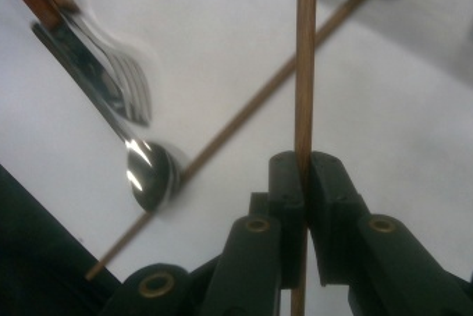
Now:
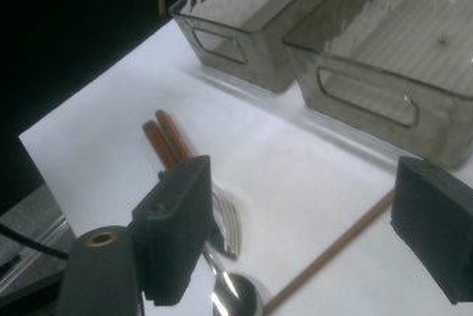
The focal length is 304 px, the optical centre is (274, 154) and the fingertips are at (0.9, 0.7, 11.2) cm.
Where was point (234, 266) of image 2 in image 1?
[146, 133]
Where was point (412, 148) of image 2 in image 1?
out of view
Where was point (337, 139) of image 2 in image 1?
out of view
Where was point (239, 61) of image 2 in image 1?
out of view
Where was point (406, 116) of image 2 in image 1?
out of view
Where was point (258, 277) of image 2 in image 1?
[173, 142]
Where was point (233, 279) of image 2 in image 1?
[145, 148]
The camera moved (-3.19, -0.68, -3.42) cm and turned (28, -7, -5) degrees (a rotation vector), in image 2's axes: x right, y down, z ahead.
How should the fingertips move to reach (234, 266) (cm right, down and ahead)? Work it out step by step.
Same point in image 1: (146, 133)
Lens distortion: small
Corrected for the turn = (146, 133) rotated by (-28, 7, 5) degrees = (176, 277)
Parallax in x = 176 − 234 = -58 px
Pixels from centre = 176 − 274 = -98 px
Depth = (focal length × move right − pixels from centre × move ahead) / parallax = (304 × (-3.19) − (-98) × (-3.42)) / (-58) = (-969.76 − 335.16) / (-58) = -1304.92 / (-58) = 22.5 cm
Right of the camera = (x − centre x) × depth / focal length = (234 − 274) × 22.5 / 304 = -3.0 cm
Down from the camera = (y − centre y) × depth / focal length = (266 − 154) × 22.5 / 304 = 8.3 cm
Offset = (right, down, depth) − fingertips = (-3.0, 8.3, 22.5) − (0.9, 0.7, 11.2) = (-3.9, 7.6, 11.3) cm
Is that point where the fingertips would close? no
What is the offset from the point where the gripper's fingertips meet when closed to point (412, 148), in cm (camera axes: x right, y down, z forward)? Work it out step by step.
Same point in image 1: out of view, so can't triangulate
Estimated depth ≈ 22.7 cm
Right of the camera = (x − centre x) × depth / focal length = (412 − 274) × 22.7 / 304 = 10.3 cm
Down from the camera = (y − centre y) × depth / focal length = (148 − 154) × 22.7 / 304 = -0.4 cm
Offset = (right, down, depth) − fingertips = (10.3, -0.4, 22.7) − (0.9, 0.7, 11.2) = (9.4, -1.1, 11.5) cm
Is that point where the fingertips would close? no
